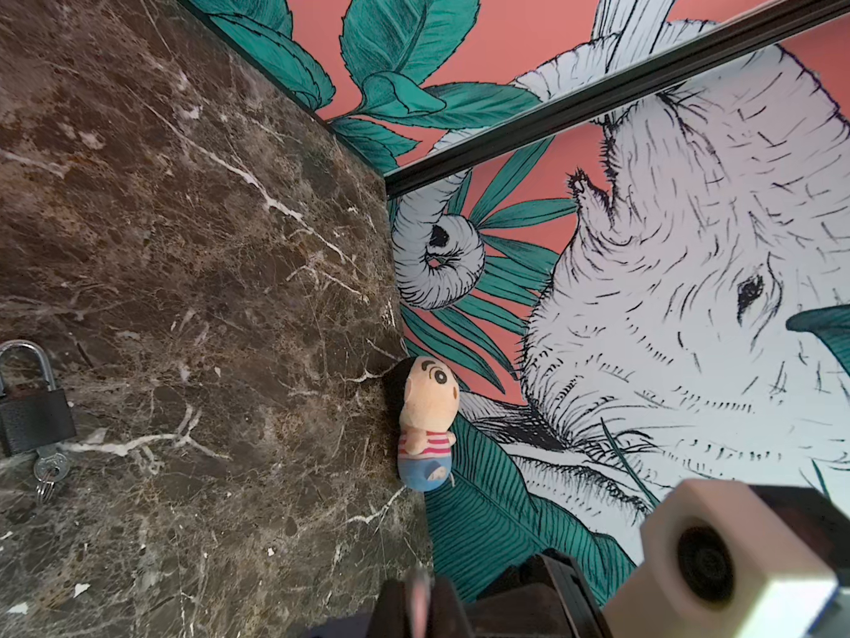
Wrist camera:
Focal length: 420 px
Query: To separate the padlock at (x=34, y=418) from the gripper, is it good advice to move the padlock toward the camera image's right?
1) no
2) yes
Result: 1) no
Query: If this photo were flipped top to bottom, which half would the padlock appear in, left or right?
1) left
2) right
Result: 1) left
